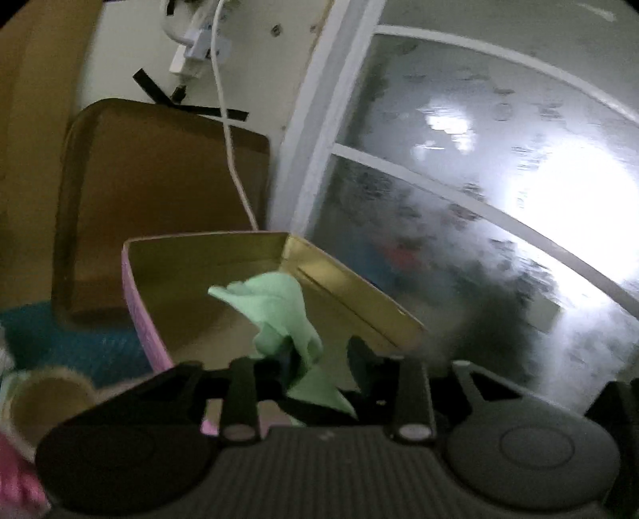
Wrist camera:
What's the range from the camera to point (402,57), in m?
0.415 metres.
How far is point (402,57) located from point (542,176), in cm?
31.3 centimetres.
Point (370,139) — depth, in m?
0.489 metres.
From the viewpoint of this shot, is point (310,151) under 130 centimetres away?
Yes.
